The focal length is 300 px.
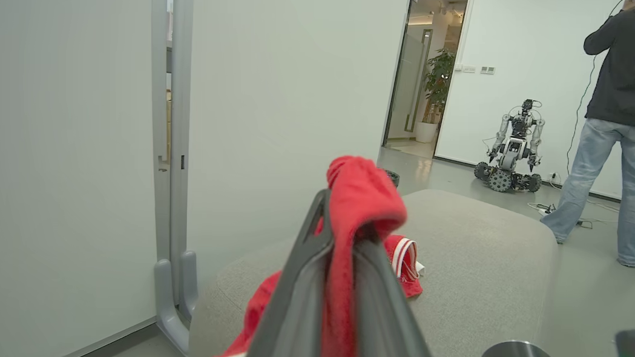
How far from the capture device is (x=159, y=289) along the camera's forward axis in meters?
0.74

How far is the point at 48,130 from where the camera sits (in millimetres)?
514

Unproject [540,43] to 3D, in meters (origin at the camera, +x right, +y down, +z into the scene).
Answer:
(2.464, -1.496, 3.120)

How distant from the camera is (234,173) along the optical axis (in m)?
0.83

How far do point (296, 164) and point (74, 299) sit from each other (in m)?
0.67

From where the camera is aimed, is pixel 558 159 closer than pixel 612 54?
No

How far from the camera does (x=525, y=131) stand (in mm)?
3010

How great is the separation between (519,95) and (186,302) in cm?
392.9

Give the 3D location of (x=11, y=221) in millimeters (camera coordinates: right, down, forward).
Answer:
(-524, 73, 503)

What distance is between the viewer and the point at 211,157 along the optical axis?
2.523 ft

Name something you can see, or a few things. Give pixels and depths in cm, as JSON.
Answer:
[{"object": "doorway", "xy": [425, 65], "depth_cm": 470.0}, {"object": "grey post", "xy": [180, 126], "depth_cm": 68.9}]

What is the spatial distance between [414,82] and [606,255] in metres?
3.66

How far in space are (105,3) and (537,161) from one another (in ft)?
12.54

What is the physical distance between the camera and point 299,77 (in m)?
0.93

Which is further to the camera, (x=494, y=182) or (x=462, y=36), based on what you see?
(x=462, y=36)

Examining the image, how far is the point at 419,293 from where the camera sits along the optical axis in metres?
0.50

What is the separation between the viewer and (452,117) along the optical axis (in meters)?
3.99

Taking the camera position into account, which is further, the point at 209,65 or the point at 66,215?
the point at 209,65
